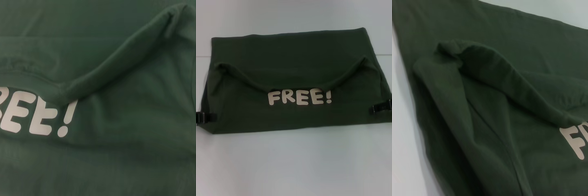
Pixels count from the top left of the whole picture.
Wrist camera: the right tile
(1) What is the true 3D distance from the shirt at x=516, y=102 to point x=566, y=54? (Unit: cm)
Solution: 21.3
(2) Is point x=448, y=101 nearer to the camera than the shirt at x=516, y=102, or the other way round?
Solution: point x=448, y=101
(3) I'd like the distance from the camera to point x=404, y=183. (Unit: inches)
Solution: 7.1
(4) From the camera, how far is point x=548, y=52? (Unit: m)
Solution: 0.420
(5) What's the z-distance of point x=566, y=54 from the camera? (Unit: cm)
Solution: 45.0
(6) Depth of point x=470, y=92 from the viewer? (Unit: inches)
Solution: 10.3
